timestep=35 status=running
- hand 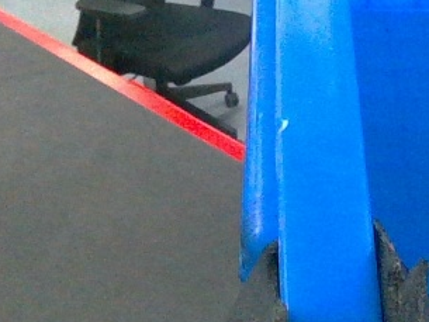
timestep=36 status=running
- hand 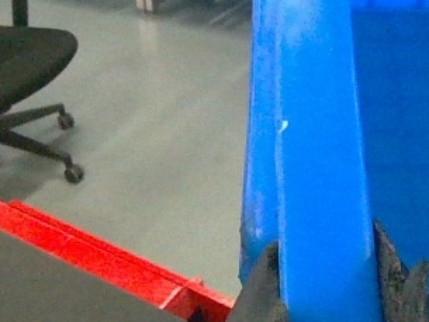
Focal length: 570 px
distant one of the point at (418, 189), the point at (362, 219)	The point at (418, 189)
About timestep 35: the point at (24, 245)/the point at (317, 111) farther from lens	The point at (24, 245)
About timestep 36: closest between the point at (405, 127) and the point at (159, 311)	The point at (405, 127)
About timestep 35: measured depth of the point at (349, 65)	11 cm
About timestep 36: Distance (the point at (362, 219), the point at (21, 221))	54 cm
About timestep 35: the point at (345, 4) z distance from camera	12 cm
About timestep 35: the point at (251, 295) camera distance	8 cm
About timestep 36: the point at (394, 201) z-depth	26 cm
